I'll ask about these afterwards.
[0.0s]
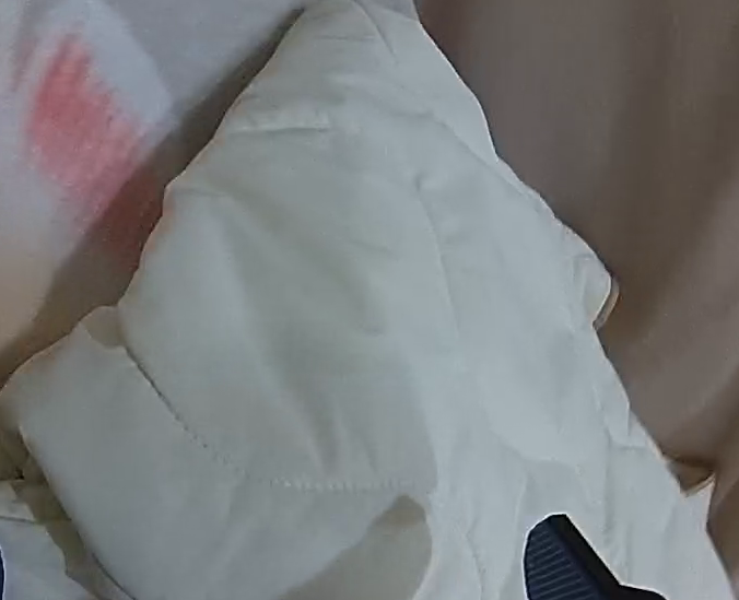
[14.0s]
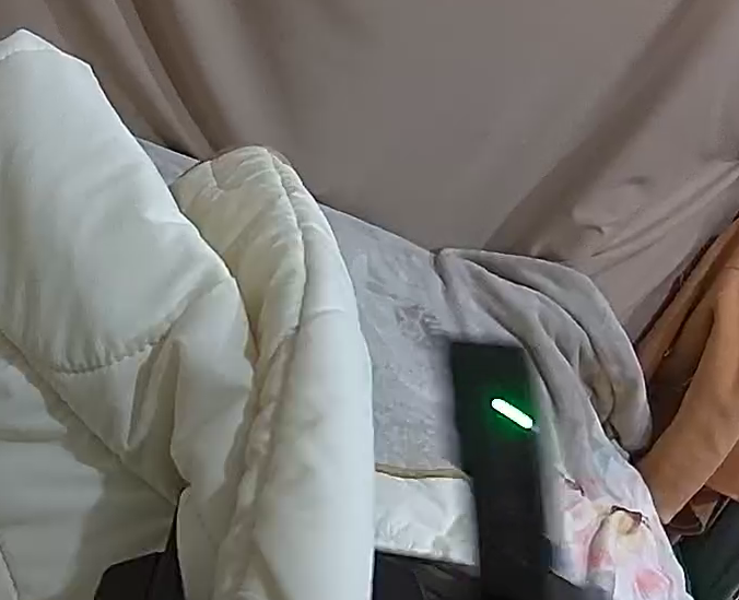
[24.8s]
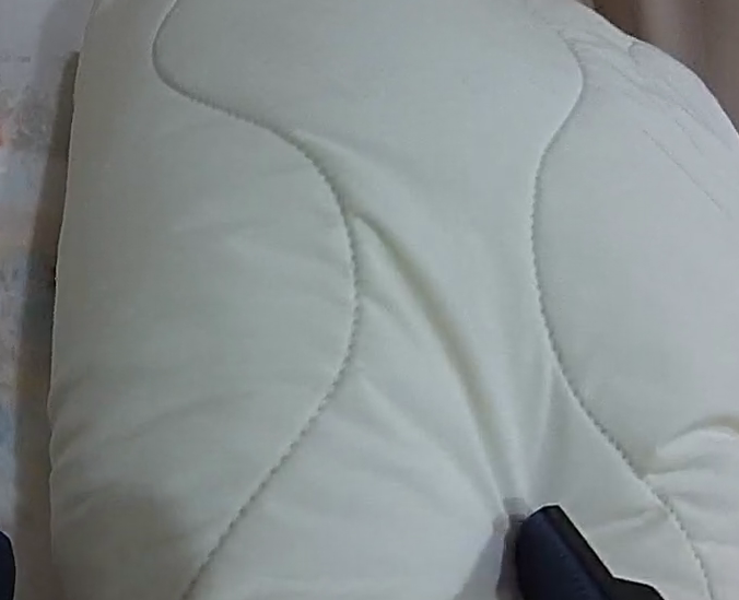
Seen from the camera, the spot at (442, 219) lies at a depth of 127 mm.
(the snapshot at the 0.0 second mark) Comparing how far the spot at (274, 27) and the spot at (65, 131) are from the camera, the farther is the spot at (274, 27).
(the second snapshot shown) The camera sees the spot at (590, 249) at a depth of 786 mm.
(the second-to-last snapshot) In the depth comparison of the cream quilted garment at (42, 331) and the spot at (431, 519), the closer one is the cream quilted garment at (42, 331).
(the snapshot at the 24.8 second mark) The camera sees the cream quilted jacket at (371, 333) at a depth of 115 mm.
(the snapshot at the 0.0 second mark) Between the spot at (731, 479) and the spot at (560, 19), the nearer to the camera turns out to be the spot at (560, 19).
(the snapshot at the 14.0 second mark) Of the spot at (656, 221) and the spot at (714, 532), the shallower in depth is the spot at (656, 221).
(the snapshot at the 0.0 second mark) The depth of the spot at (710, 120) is 243 mm.
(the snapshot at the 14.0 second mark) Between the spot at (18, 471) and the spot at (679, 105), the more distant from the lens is the spot at (679, 105).
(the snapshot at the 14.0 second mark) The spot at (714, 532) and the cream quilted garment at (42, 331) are 1119 mm apart.
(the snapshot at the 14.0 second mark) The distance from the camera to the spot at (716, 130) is 785 mm.
